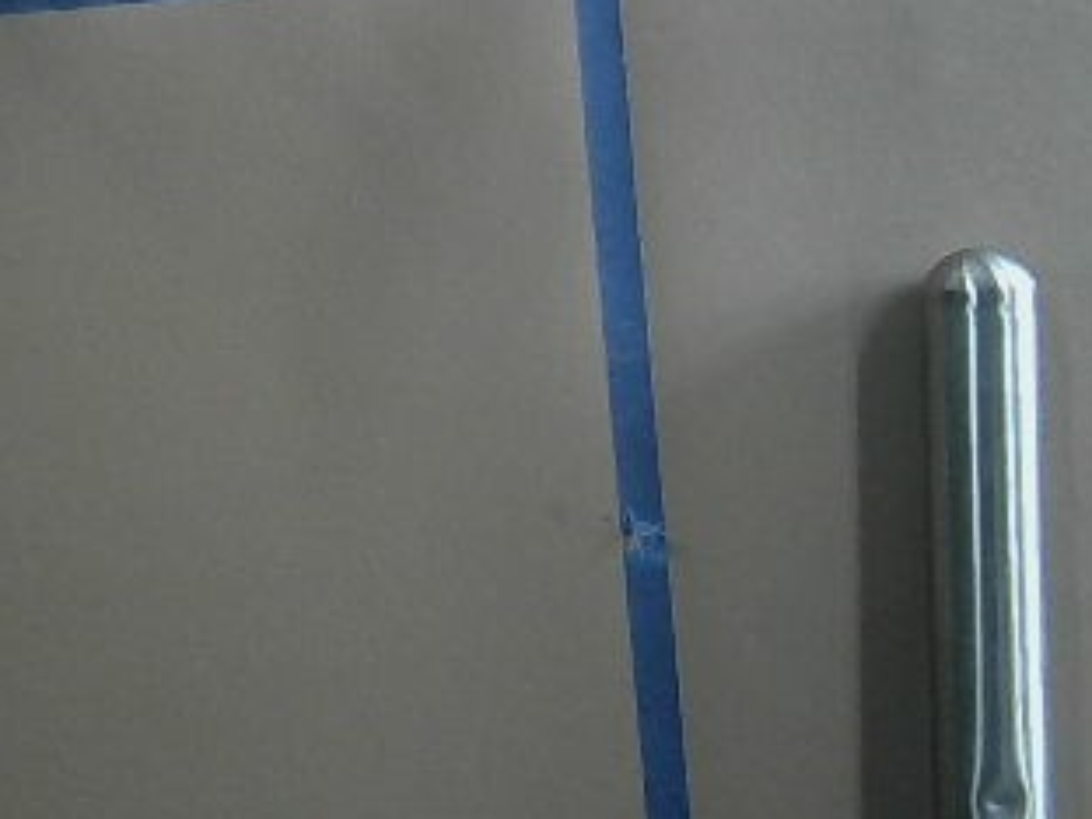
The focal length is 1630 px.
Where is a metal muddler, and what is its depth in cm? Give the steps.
Pixel: (981, 295)
Edges: (935, 679), (1043, 678)
Size in the image = sqrt((1043 - 935)^2 + (679 - 678)^2) = 108 px
Real size: about 2.3 cm
Depth = focal length * real size / size in the image = 1630 * 2.3 / 108 = 34.7 cm
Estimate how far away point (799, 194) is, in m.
0.362
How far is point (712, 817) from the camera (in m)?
0.368
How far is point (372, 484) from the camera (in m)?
0.363
